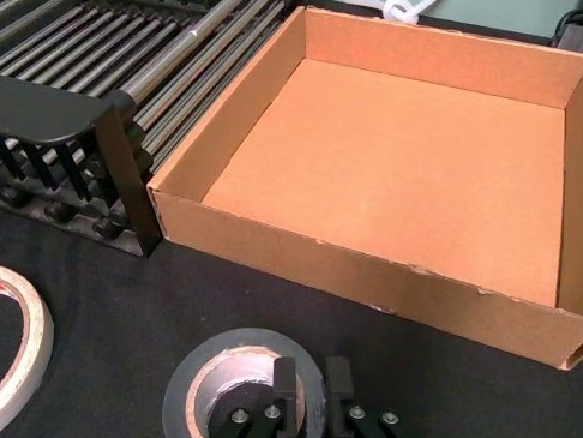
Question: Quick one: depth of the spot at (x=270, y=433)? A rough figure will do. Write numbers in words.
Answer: fourteen centimetres

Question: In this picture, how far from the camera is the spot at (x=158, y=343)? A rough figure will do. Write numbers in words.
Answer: twenty-one centimetres

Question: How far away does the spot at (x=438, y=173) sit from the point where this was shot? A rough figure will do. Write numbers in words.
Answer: twenty-eight centimetres

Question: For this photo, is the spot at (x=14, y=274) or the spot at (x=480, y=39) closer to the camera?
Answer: the spot at (x=14, y=274)

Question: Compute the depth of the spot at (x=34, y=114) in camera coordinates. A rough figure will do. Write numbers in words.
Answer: eighteen centimetres

